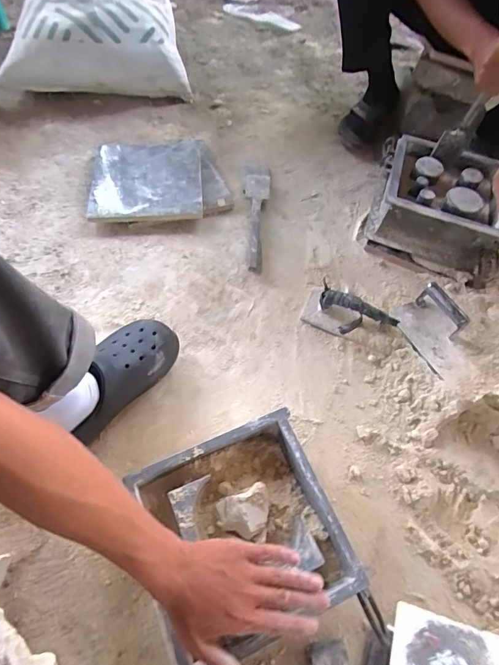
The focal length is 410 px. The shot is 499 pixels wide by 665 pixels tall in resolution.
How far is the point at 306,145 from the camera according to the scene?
3.603ft

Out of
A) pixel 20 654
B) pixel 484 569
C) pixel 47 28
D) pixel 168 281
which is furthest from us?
pixel 47 28

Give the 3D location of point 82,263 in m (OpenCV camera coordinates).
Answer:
(-0.347, -0.143, 0.829)

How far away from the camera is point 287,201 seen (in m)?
0.966

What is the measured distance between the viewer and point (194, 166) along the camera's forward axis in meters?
0.969

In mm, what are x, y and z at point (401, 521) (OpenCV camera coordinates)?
(236, 295, 672)

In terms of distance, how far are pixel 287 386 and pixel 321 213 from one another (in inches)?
17.91

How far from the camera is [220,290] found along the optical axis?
2.737 ft

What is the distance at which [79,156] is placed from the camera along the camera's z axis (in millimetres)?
967

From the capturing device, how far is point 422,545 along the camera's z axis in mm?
664

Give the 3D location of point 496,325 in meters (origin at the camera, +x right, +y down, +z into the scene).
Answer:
(0.480, -0.015, 0.834)

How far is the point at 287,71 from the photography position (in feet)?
4.194

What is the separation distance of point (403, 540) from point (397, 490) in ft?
0.234

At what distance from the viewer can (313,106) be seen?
1196 mm

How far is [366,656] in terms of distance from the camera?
58.4 cm

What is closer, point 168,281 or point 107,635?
point 107,635

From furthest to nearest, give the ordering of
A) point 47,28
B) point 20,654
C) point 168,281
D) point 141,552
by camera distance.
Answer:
point 47,28 → point 168,281 → point 20,654 → point 141,552

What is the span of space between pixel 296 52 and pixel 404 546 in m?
1.445

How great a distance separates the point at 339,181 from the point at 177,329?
1.953 feet

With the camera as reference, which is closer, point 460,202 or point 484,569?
point 484,569

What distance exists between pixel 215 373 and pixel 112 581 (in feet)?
1.130

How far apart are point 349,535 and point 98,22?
1237 millimetres

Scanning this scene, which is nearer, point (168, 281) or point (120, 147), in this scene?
point (168, 281)
